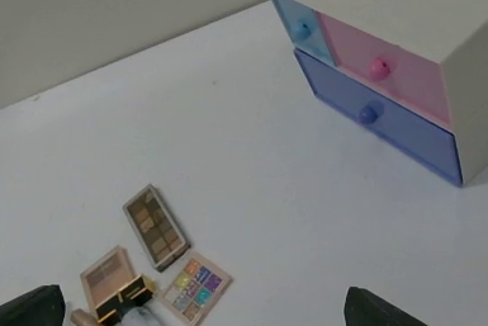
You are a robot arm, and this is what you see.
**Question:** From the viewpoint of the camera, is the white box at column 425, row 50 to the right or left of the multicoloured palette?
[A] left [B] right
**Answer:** B

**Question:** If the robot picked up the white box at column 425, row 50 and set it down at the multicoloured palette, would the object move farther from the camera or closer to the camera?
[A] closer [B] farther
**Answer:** B

